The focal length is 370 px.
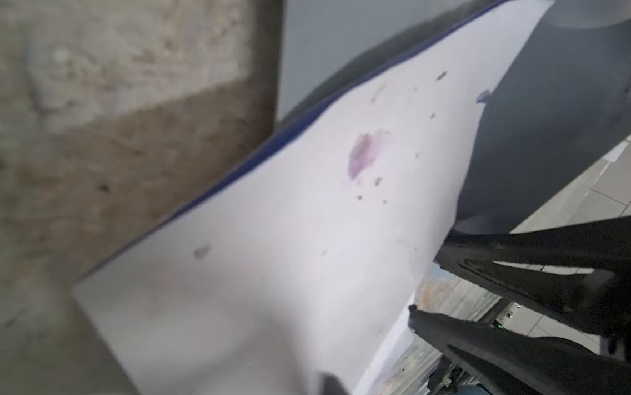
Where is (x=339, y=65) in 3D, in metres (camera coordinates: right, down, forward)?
(0.003, -0.020, 0.063)

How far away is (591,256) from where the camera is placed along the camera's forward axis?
0.145 meters

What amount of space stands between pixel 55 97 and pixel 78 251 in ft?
0.075

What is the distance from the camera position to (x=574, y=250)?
147mm

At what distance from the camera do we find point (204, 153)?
0.190ft

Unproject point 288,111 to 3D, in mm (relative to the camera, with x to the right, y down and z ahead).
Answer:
(-5, -13, 62)

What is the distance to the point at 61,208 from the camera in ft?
0.150

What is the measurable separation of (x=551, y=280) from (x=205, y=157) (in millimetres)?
173

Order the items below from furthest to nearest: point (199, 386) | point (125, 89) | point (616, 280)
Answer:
point (616, 280) > point (199, 386) > point (125, 89)

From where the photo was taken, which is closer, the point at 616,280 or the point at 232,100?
the point at 232,100

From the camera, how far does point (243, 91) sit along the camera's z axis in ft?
0.184

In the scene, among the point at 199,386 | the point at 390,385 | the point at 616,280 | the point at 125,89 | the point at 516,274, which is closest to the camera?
the point at 125,89

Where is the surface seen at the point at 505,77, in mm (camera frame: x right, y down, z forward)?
(50, -31, 111)

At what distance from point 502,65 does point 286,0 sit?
7.4 centimetres

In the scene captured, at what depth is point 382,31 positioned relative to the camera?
6.5 cm

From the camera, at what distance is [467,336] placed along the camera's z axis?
0.147 metres

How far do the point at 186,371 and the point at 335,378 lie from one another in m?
0.040

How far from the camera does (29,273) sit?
1.86 inches

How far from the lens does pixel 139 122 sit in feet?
0.156

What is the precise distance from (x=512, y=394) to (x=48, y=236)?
0.169 meters

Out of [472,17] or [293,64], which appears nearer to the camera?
[293,64]

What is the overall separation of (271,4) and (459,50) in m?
0.049

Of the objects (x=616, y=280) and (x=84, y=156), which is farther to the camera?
(x=616, y=280)
